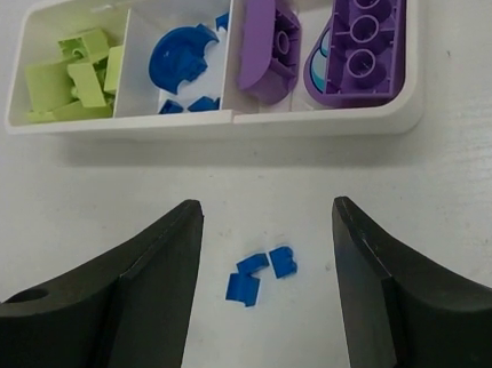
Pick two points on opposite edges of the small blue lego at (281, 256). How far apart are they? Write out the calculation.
Actual span ≈ 1.6 cm
Edges: (278, 247), (288, 275)
Span in pixels = √((288 - 278)² + (275 - 247)²) = 30 px
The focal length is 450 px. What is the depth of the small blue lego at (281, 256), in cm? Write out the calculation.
Depth = focal length × actual span / span in pixels = 450 × 1.6 / 30 = 24.0 cm
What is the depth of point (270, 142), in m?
0.279
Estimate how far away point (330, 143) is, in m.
0.259
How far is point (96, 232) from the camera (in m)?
0.340
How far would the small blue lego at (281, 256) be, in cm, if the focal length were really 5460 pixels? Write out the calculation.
Depth = focal length × actual span / span in pixels = 5460 × 1.6 / 30 = 291.2 cm
